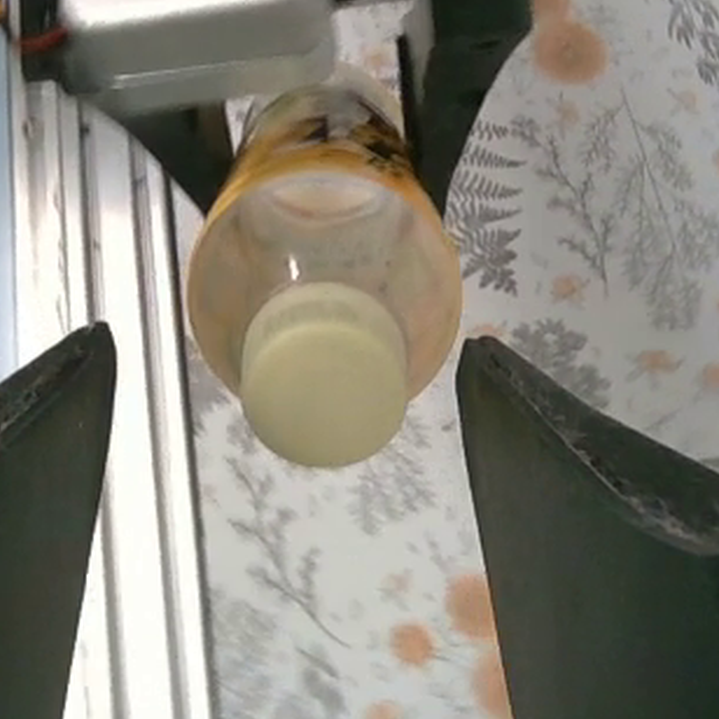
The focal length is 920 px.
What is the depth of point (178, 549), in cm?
47.7
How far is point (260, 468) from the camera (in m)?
0.49
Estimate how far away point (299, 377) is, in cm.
16.0
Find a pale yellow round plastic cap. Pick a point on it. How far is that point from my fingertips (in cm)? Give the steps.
Where the fingertips would meet: pixel (285, 352), depth ≈ 14.9 cm
Pale yellow round plastic cap: pixel (325, 348), depth ≈ 15.9 cm
Ahead = object depth - fingertip depth = 15.9 - 14.9 = 1.0 cm
Right of the fingertips ≈ 0.7 cm
Down from the fingertips ≈ 0.1 cm
Total distance = √(ahead² + right² + down²) = √(1.0² + 0.7² + 0.1²) = 1.2 cm
